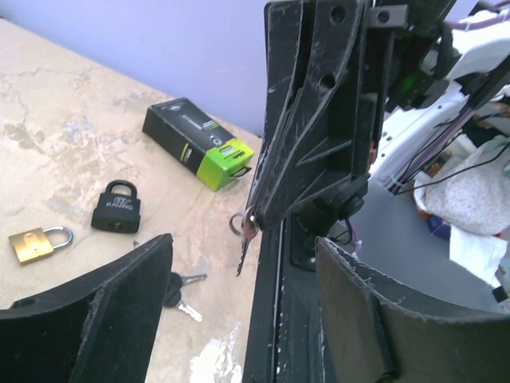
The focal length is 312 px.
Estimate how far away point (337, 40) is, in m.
0.154
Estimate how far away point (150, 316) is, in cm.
11.9
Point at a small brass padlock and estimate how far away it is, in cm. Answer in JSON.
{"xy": [36, 245], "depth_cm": 34.0}
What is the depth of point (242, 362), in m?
0.360
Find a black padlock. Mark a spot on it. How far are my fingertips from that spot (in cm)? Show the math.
Where the fingertips would meet: pixel (243, 245), depth ≈ 14.8 cm
Black padlock: pixel (118, 207), depth ≈ 40.1 cm
Forward = object depth - fingertip depth = 40.1 - 14.8 = 25.3 cm
Right of the fingertips ≈ -17.6 cm
Down from the fingertips ≈ -0.6 cm
Total distance = √(forward² + right² + down²) = √(25.3² + (-17.6)² + (-0.6)²) = 30.8 cm
